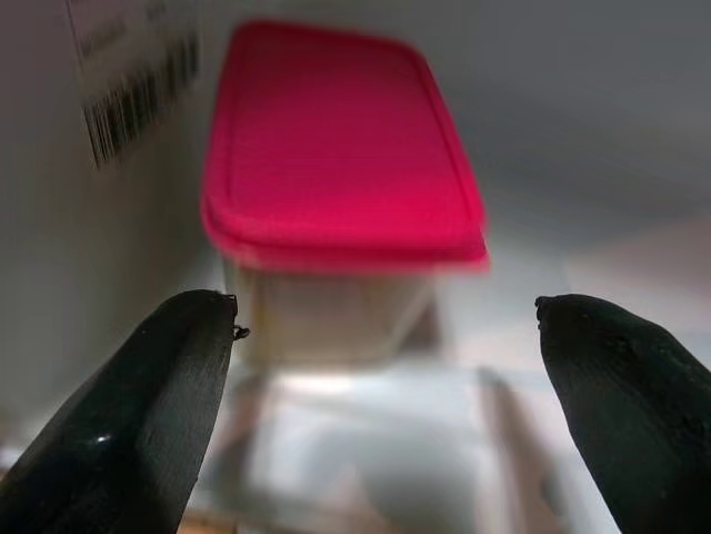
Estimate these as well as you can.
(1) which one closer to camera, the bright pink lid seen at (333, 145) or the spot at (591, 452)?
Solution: Going with the spot at (591, 452).
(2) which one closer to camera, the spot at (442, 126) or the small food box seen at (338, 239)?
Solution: Going with the small food box seen at (338, 239).
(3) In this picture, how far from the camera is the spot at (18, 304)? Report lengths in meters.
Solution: It's 0.10 meters away.
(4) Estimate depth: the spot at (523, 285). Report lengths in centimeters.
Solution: 18 centimeters from the camera.
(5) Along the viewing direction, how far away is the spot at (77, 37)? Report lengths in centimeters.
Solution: Somewhere near 10 centimeters.
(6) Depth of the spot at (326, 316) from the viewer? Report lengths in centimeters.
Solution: Approximately 14 centimeters.
